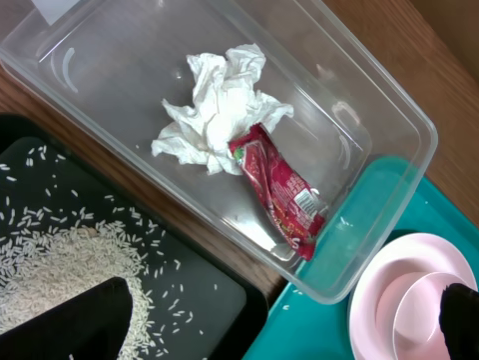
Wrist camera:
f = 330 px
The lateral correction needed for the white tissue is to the left.
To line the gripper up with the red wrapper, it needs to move 0.4 cm to the right.
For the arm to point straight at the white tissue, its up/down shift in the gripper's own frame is 0.6 cm up.
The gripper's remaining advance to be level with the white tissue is 20.5 cm.
